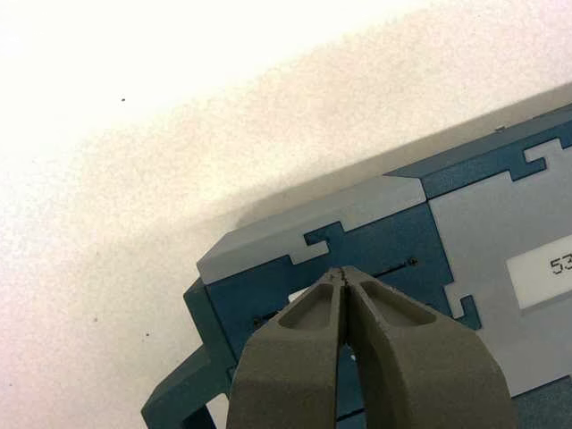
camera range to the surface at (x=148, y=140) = 247 millimetres
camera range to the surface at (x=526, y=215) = 158 millimetres
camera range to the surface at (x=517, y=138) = 157 millimetres
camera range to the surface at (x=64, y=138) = 249 millimetres
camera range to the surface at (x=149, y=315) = 257 millimetres
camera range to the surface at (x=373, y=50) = 239 millimetres
